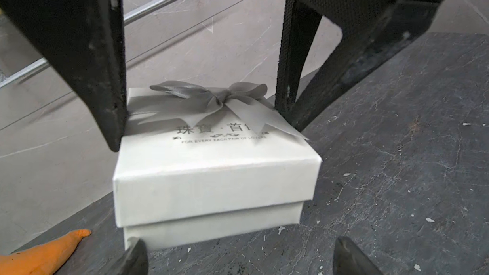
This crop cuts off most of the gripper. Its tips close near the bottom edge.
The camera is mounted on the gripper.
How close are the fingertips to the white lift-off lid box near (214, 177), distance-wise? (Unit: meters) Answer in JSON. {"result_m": 0.030}
